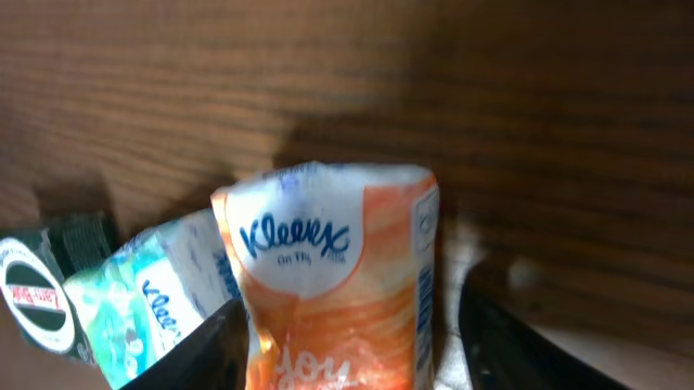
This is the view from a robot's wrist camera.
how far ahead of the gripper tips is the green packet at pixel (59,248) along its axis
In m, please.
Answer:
The fingertips would draw level with the green packet at pixel (59,248) after a forward move of 0.046 meters.
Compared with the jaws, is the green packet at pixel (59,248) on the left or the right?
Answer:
The green packet at pixel (59,248) lies to the gripper's left.
